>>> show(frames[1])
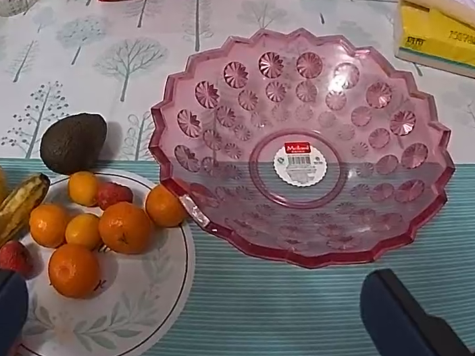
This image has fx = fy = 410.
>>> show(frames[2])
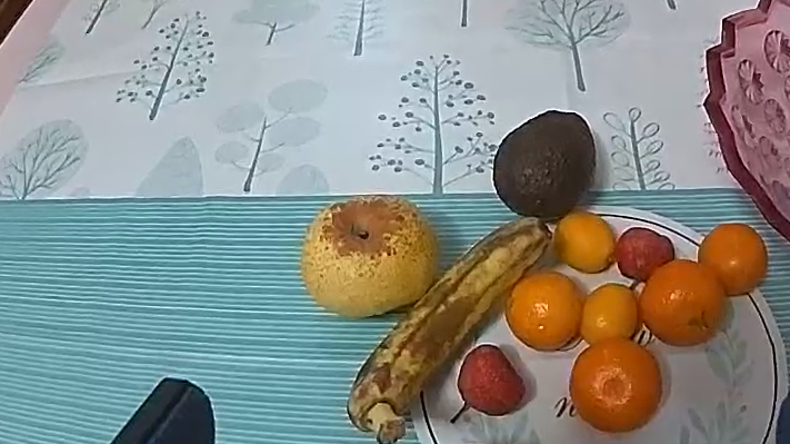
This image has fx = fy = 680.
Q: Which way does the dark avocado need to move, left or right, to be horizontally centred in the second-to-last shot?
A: Right.
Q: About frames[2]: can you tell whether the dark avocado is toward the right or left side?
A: Right.
